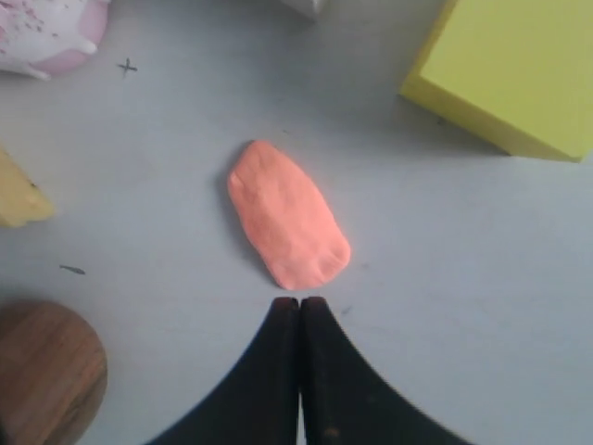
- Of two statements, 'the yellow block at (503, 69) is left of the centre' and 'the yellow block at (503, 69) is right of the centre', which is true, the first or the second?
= the second
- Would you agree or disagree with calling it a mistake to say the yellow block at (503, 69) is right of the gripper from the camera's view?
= disagree
